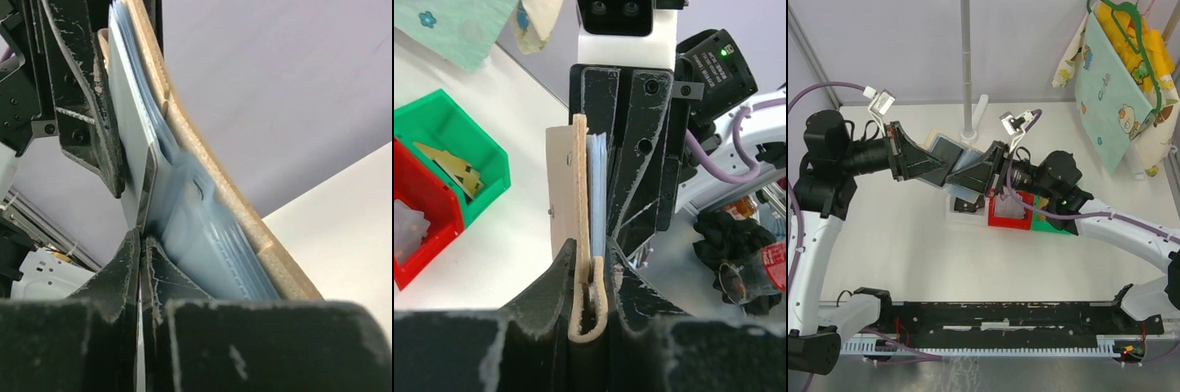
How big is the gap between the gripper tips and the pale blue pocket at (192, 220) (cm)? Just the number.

4.9

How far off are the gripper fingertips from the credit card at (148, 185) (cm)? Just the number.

4.4

